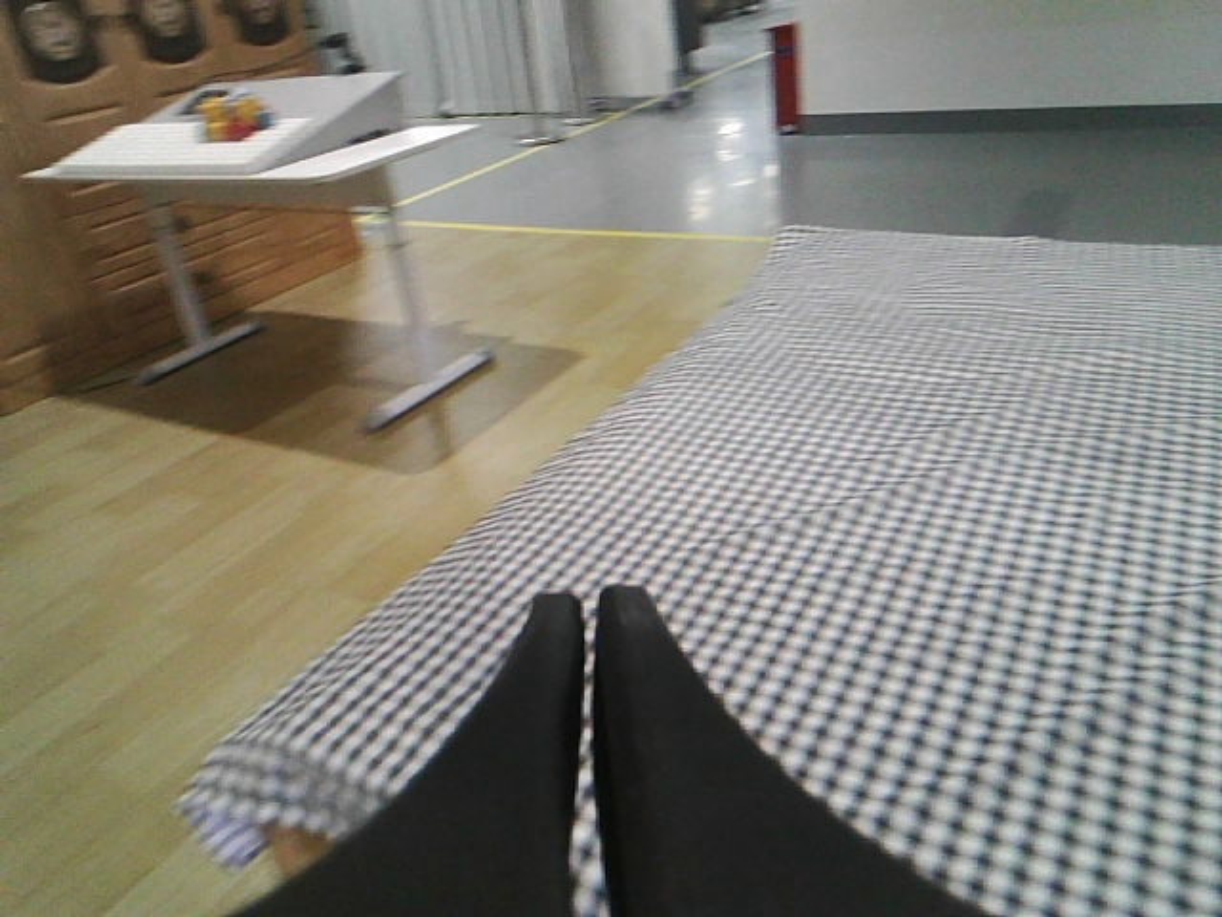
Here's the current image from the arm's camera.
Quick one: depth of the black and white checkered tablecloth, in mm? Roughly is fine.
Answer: 846 millimeters
